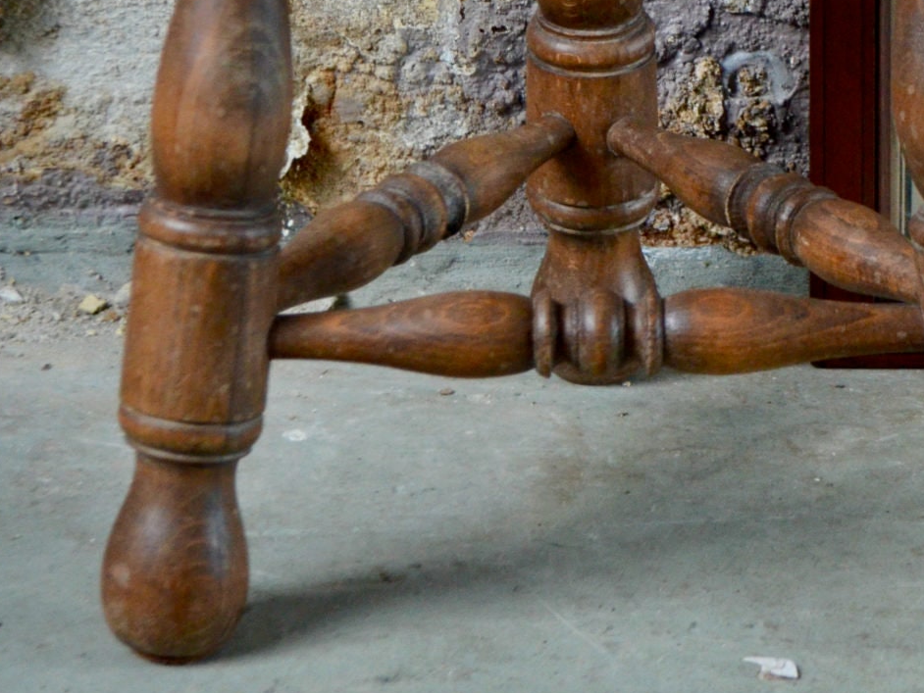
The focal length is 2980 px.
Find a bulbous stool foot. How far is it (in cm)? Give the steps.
Position in the image: (178, 560)
Edge pixels: (166, 663), (188, 462)
Size in pixels = sqrt((188 - 166)**2 + (663 - 462)**2) = 202 px
Real size ~ 6.9 cm
Depth = focal length * real size / size in pixels = 2980 * 6.9 / 202 = 101.8 cm
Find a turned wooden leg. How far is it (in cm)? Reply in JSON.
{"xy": [216, 151], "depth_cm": 99.8}
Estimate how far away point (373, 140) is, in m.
1.341
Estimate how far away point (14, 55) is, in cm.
133.0
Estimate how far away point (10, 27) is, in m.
1.326
